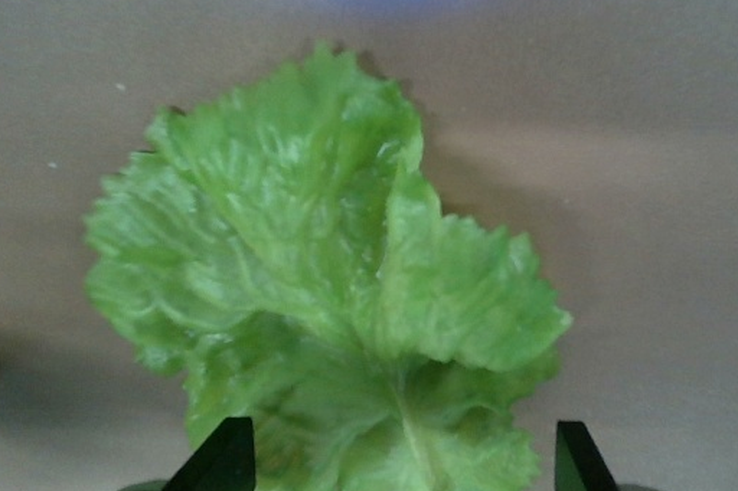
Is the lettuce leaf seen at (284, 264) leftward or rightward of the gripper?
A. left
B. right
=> A
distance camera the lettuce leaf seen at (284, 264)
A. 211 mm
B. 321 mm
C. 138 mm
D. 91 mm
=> C
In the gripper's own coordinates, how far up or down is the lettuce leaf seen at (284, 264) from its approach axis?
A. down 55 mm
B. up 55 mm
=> B
